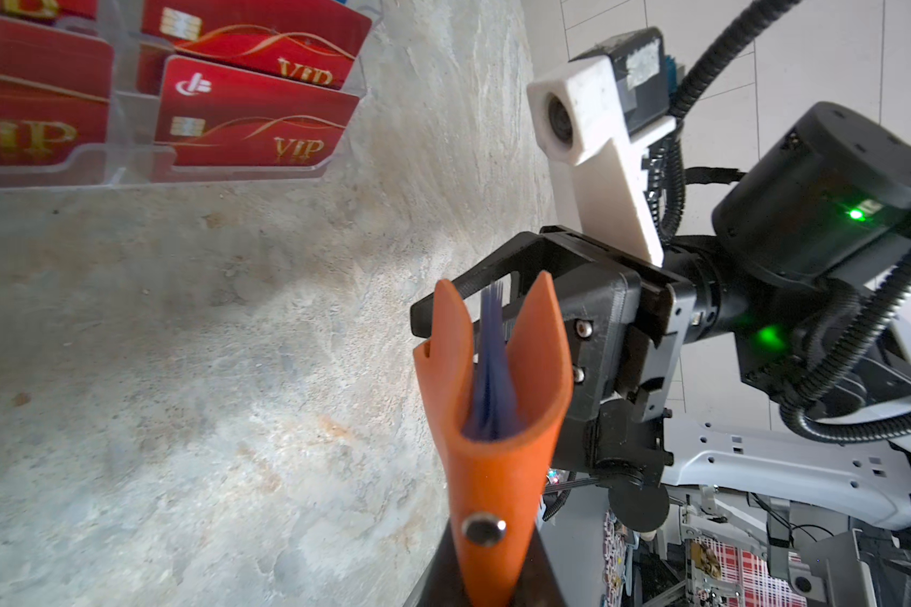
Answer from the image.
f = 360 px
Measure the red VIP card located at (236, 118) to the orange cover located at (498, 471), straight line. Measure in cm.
17.8
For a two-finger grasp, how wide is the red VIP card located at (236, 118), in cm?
4.4
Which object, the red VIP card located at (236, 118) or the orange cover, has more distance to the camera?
red VIP card
